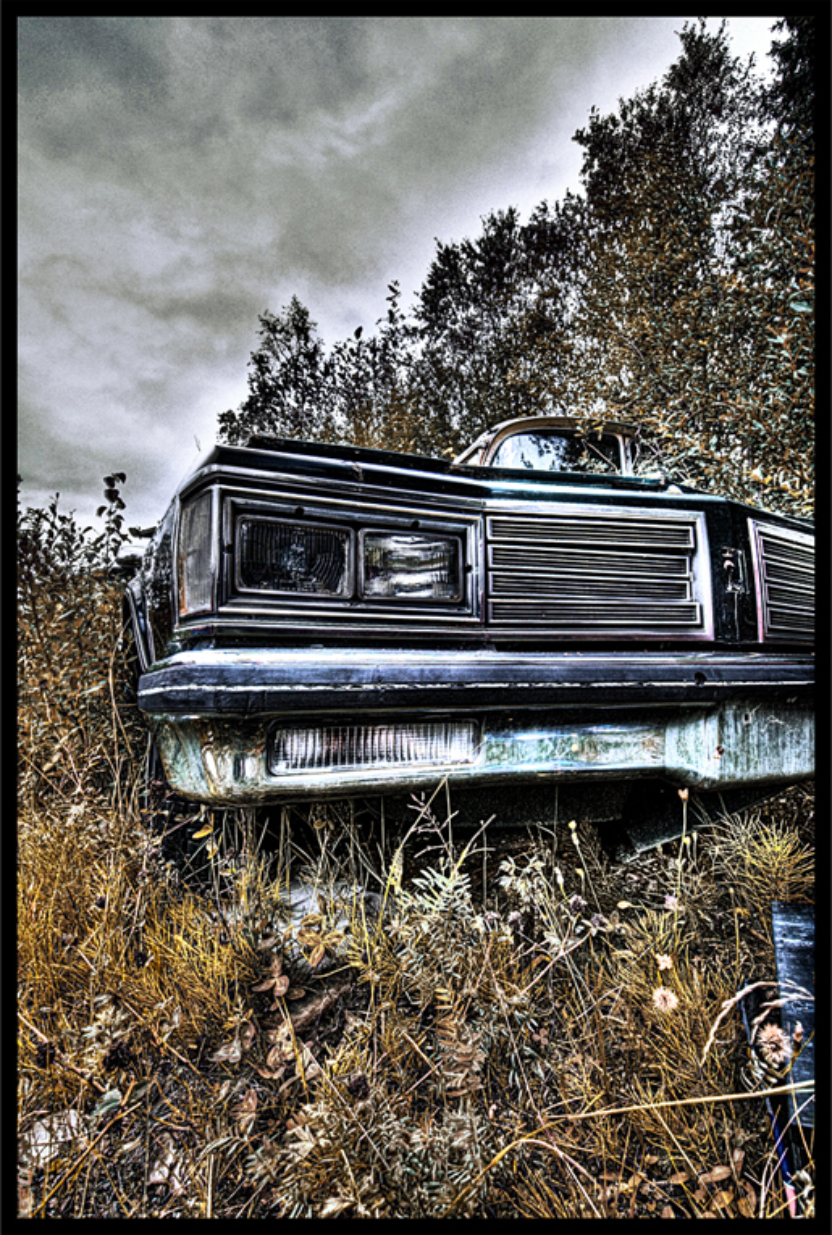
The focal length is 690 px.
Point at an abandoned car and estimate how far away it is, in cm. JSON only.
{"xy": [475, 630], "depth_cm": 116.9}
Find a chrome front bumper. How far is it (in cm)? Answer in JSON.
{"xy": [503, 712], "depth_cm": 110.4}
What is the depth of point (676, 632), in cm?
128.5
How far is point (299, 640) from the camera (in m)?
1.049
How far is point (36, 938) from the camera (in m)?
1.146
